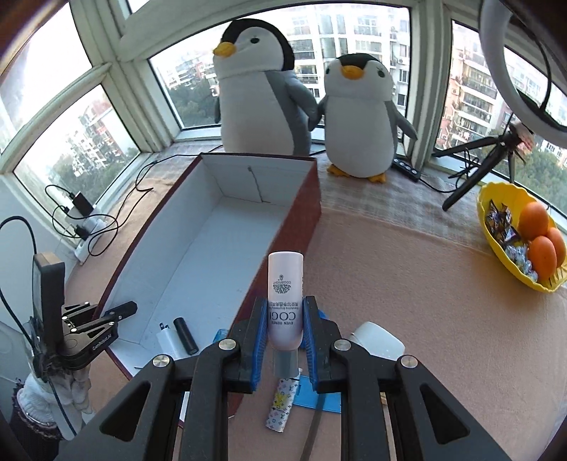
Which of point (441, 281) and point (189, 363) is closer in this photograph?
point (189, 363)

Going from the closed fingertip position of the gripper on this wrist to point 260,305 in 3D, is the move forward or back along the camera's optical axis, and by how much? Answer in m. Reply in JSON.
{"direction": "back", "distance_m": 0.021}

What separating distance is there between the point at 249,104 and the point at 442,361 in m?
0.46

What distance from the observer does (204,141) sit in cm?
54.3

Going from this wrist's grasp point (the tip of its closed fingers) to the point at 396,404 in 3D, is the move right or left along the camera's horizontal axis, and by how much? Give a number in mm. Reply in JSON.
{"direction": "right", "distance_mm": 37}

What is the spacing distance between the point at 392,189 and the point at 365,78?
194 millimetres

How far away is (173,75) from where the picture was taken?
1.347ft

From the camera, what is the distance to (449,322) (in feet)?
0.69

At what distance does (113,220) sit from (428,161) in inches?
29.62

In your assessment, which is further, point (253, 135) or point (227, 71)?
point (253, 135)

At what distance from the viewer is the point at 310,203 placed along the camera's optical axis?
26.8 cm

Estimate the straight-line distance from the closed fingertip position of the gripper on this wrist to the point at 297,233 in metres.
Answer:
0.13

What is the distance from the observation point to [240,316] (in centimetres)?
16.6

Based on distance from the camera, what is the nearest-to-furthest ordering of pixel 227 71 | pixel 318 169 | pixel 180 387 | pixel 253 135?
1. pixel 180 387
2. pixel 227 71
3. pixel 253 135
4. pixel 318 169

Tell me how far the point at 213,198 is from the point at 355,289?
0.909 ft

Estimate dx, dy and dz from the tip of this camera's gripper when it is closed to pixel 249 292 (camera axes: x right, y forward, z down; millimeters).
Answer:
(-29, 44, 1)

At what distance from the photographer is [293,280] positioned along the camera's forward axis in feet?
0.37

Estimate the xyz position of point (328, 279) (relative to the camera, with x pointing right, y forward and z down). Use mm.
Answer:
(56, 276, 43)

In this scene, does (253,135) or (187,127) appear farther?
(187,127)

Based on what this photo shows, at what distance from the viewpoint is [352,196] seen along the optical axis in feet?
1.13

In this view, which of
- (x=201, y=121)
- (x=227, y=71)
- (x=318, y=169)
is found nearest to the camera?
(x=227, y=71)

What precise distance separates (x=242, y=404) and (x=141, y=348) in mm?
178

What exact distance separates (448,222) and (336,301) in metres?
0.23

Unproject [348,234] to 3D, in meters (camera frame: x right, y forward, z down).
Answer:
(0.092, 0.305, -0.016)

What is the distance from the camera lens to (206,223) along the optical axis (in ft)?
1.19

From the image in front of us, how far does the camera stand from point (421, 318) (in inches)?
8.76

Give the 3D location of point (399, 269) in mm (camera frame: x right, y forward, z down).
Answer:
(153, 263, 31)
